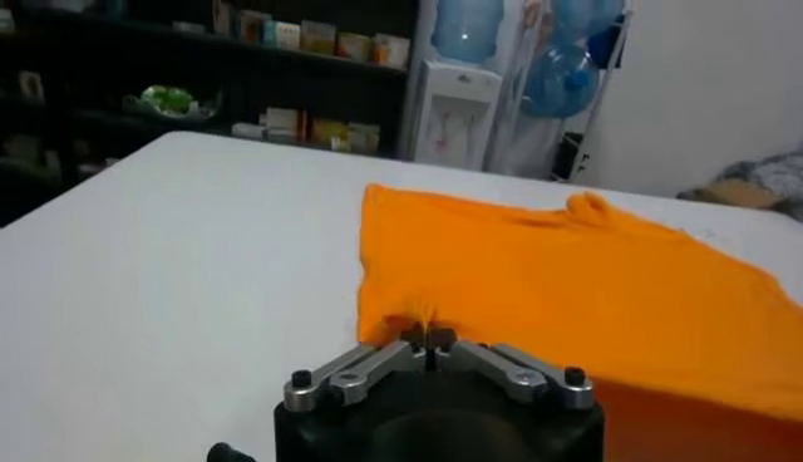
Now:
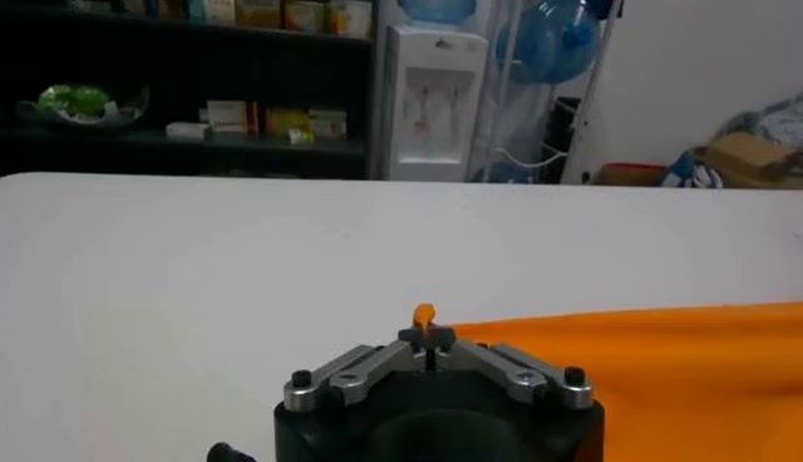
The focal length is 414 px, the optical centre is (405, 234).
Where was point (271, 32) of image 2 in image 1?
[326, 57]
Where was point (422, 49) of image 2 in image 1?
[447, 81]
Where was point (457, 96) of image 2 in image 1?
[473, 122]
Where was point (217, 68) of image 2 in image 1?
[279, 82]
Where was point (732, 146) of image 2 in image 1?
[726, 190]
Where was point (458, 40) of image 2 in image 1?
[477, 76]
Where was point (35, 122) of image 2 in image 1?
[136, 113]
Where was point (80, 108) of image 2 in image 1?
[170, 105]
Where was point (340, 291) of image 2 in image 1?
[357, 203]
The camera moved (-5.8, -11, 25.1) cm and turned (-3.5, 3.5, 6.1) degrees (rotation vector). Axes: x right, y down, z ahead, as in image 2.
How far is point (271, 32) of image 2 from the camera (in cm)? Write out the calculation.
In image 1: (326, 57)
Lens distortion: small
Without the rotation = (326, 57) rotated by (3.5, -3.5, -6.1) degrees = (276, 35)
Parallax in x = 276 − 271 = 5 px, too small to triangulate
Depth by eye ≈ 131.2 cm
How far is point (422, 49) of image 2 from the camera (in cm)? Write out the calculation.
In image 1: (447, 81)
Lens distortion: small
Without the rotation = (447, 81) rotated by (3.5, -3.5, -6.1) degrees = (404, 50)
Parallax in x = 404 − 422 = -18 px
Pixels from centre = 404 − 405 = -1 px
Depth = (focal length × move right − pixels from centre × move ahead) / parallax = (414 × (-5.8) − (-1) × 25.1) / (-18) = (-2401.2 − (-25.1)) / (-18) = -2376.1 / (-18) = 132.0 cm
